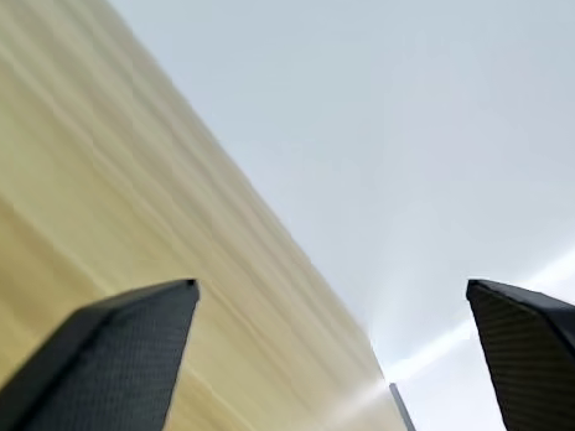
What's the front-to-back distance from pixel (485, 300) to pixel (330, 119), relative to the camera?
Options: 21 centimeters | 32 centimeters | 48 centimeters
48 centimeters
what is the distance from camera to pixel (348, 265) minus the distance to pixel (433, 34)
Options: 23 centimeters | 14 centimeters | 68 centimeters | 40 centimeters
14 centimeters
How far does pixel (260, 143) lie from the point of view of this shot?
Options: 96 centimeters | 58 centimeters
58 centimeters
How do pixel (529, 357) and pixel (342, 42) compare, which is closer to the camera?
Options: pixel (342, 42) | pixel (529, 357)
pixel (529, 357)
